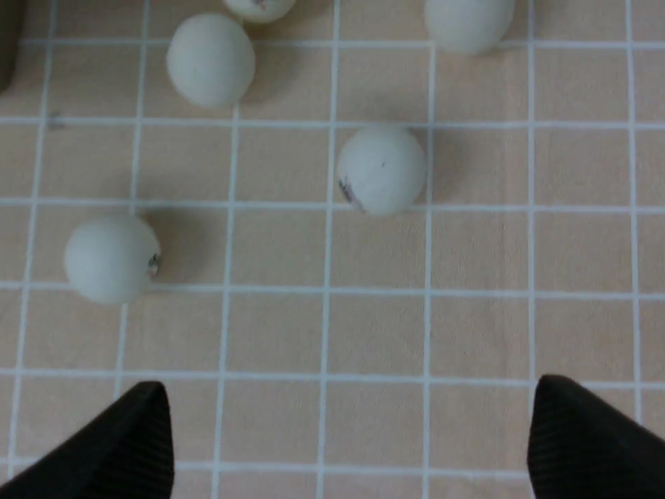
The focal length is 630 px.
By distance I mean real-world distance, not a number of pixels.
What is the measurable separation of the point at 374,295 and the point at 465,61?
122 millimetres

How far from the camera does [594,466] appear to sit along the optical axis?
0.301 ft

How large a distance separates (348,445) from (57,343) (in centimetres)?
14.4

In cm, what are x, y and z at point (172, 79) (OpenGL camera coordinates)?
(-7.2, 7.7, -28.5)

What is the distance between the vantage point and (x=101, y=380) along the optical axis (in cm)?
29.3

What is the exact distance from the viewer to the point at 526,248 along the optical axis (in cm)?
29.6

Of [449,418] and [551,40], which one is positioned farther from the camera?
[551,40]

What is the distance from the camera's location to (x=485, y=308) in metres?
0.293

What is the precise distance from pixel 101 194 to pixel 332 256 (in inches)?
4.55

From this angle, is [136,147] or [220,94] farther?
[136,147]

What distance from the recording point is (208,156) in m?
0.305

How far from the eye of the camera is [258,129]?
30.6 cm

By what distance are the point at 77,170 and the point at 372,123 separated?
145 mm

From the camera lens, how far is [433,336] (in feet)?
0.958

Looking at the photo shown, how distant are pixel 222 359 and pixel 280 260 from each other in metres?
0.054

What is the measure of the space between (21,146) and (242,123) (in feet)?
0.355

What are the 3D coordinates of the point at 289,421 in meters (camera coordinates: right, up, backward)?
(-0.020, -0.080, -0.289)

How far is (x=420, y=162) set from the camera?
0.894 ft

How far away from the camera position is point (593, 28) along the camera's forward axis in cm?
30.9

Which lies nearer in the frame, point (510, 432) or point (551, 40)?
point (510, 432)

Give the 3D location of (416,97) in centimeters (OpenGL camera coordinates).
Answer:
(4.1, 7.4, -30.7)
